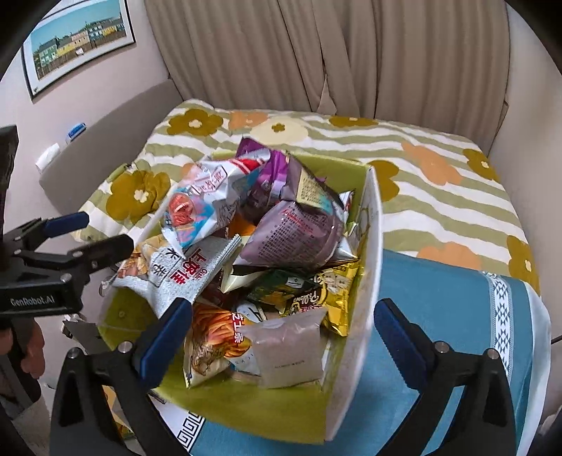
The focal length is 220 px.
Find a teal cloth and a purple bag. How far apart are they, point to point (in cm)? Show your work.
Teal cloth: at (449, 301), depth ≈ 24.5 cm
Purple bag: at (299, 233), depth ≈ 18.8 cm
Difference across the image ≈ 26.1 cm
Depth difference = 24.5 - 18.8 = 5.7 cm
Straight-line distance = sqrt(difference across the image^2 + depth difference^2) = sqrt(26.1^2 + 5.7^2) = 26.7 cm
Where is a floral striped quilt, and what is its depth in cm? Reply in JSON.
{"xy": [448, 208], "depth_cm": 56.6}
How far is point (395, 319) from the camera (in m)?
0.090
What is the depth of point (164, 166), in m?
0.784
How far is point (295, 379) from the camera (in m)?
0.196
